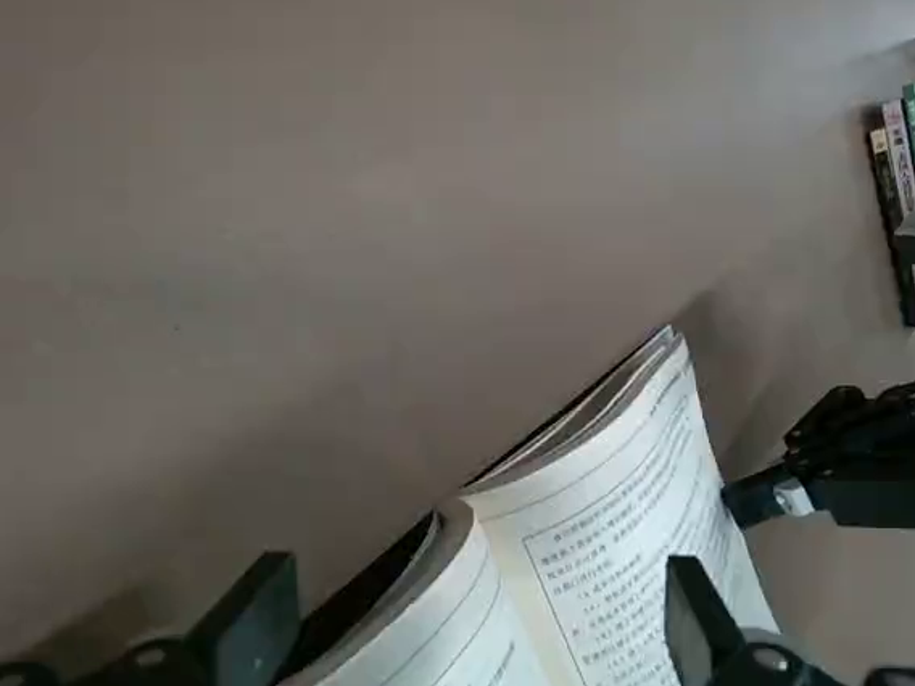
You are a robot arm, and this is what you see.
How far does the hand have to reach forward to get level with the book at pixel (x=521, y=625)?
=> 2.3 in.
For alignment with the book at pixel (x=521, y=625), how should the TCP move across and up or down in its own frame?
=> 0.3 in right, 2.0 in down.
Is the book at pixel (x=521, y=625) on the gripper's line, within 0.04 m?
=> No.
